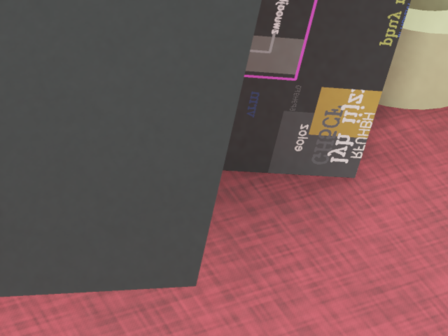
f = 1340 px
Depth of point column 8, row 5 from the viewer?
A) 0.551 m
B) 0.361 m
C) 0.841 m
B

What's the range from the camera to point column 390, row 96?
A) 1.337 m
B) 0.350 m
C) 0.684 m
C

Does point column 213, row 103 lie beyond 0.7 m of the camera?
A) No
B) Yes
A

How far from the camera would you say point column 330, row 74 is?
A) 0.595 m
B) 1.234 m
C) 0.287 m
A

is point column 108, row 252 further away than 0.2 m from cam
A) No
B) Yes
B

